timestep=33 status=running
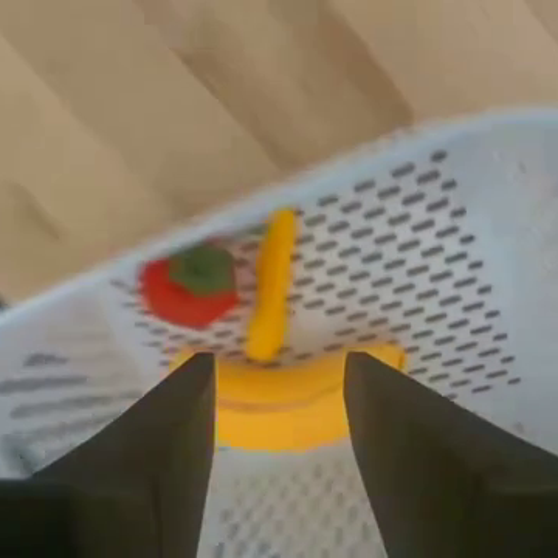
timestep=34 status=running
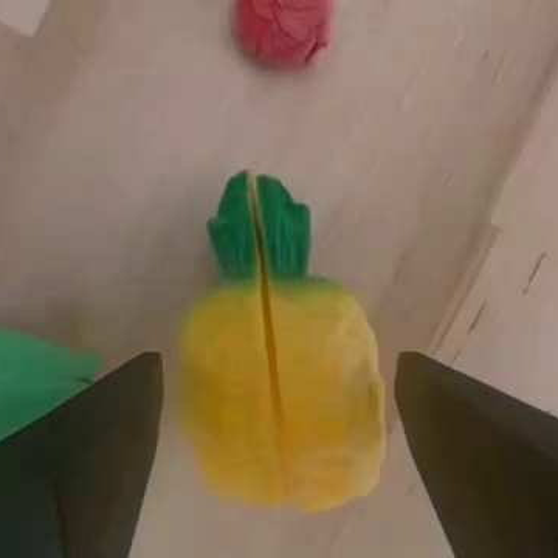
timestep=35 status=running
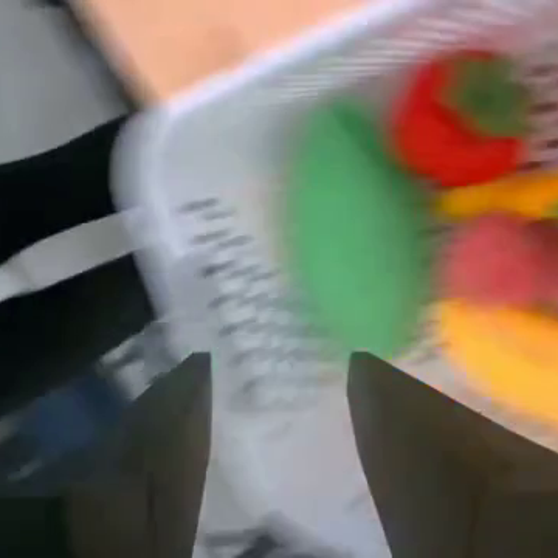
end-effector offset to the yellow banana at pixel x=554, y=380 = Right by 9.0 cm, down by 3.0 cm, forward by 4.3 cm.
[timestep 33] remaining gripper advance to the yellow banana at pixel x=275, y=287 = 8.7 cm.
